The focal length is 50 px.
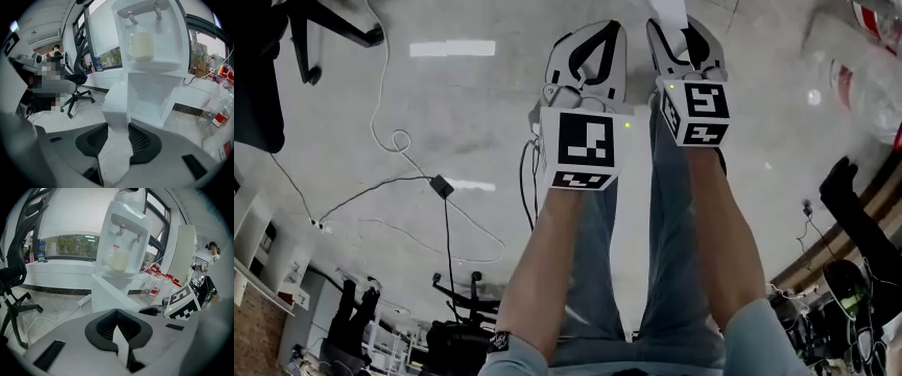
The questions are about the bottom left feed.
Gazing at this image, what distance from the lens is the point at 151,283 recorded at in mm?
756

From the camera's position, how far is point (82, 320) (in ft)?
0.203

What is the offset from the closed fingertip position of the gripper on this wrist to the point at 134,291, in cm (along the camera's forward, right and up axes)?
(78.5, 28.2, -9.6)

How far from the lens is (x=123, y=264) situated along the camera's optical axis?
0.258 m

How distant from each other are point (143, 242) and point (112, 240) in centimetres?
20.5

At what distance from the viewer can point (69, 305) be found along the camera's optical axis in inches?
17.94

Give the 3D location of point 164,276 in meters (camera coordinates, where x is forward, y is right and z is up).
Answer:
(0.694, 0.732, 0.077)

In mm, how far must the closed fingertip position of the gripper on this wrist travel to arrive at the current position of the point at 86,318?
68

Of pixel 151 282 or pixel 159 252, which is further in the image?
pixel 159 252

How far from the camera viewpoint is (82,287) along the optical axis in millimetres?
594

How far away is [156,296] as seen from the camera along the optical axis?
0.792m

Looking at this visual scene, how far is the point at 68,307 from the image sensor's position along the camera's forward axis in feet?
1.432

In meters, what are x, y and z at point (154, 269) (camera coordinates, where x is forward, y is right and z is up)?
(0.970, 0.758, 0.248)

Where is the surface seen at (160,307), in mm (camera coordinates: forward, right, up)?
(143, 143, -83)

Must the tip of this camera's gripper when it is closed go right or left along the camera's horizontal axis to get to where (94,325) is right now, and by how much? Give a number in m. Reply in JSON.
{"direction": "left", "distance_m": 0.034}

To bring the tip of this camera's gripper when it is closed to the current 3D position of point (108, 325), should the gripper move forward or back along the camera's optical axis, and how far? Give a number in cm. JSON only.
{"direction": "back", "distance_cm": 3.2}

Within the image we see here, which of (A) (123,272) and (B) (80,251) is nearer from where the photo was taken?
(A) (123,272)

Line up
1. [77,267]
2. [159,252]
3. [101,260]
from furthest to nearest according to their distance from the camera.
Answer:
[159,252], [77,267], [101,260]

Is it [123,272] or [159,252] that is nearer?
[123,272]

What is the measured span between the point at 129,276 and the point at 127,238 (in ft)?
0.783

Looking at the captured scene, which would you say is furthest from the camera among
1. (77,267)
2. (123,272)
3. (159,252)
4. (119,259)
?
(159,252)

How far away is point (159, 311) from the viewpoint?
0.127m

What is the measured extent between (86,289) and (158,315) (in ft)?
2.292

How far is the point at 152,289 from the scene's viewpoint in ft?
2.302

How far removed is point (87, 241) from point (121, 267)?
2.626ft

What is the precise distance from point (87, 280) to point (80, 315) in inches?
14.32

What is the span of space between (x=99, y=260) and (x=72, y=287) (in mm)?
543
